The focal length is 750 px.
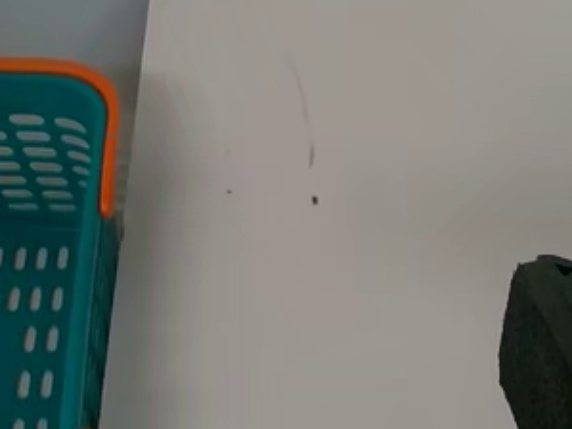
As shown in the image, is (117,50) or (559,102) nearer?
(559,102)

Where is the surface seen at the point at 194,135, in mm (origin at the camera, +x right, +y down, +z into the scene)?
(-64, -56, 525)

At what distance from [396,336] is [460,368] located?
42 millimetres

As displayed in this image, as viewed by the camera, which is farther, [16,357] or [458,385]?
[16,357]

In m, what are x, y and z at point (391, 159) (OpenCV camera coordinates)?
(0.073, -0.038, 0.518)

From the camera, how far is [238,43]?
564 millimetres

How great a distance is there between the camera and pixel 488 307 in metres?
0.468

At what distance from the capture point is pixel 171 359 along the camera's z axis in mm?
451

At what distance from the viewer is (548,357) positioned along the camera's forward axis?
9.8 cm

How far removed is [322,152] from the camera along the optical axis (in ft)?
1.707

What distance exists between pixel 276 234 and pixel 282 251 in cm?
1.3

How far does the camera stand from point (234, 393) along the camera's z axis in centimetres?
44.1

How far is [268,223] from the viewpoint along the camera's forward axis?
49.4cm

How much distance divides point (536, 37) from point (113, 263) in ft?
1.176

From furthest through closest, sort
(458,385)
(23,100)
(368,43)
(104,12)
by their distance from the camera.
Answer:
1. (104,12)
2. (368,43)
3. (23,100)
4. (458,385)

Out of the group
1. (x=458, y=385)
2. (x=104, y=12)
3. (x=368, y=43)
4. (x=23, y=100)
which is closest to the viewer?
(x=458, y=385)

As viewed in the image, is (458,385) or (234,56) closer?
(458,385)

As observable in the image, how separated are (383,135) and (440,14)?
12.4 cm

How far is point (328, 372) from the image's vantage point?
0.448 m

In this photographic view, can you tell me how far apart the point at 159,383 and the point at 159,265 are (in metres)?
0.077

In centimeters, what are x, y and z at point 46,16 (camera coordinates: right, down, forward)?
(-21.2, -17.5, 65.9)

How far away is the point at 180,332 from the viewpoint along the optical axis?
0.459 metres
